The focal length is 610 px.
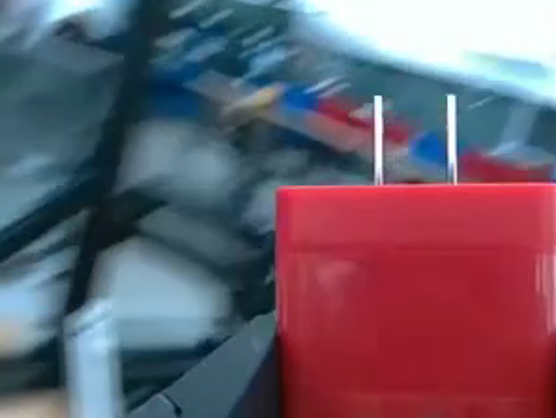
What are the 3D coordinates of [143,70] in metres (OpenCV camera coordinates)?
(-0.122, -0.127, 0.583)

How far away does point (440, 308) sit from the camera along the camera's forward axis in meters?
0.089

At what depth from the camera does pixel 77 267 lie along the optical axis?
63.3cm

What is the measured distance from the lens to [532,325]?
86 mm

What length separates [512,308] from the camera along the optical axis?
0.087 metres

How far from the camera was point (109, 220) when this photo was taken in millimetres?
611

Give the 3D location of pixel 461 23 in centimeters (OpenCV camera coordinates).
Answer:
(71.9, -72.4, 231.7)

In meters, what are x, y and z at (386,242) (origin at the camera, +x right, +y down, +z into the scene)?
(0.017, 0.005, 0.092)

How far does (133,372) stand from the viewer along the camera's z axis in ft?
2.372

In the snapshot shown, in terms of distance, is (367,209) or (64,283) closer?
(367,209)

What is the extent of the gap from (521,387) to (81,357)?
1.893 ft

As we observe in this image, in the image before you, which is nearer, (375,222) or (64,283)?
(375,222)

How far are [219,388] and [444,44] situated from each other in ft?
8.045

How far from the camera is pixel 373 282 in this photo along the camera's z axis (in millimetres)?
92

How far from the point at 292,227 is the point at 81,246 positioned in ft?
1.880

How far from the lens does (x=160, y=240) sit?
844 mm

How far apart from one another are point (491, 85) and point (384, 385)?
2384mm

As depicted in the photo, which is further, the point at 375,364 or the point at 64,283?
the point at 64,283

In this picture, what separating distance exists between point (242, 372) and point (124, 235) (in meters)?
0.558

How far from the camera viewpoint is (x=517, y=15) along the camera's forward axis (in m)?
2.241

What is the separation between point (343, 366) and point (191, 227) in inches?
29.62
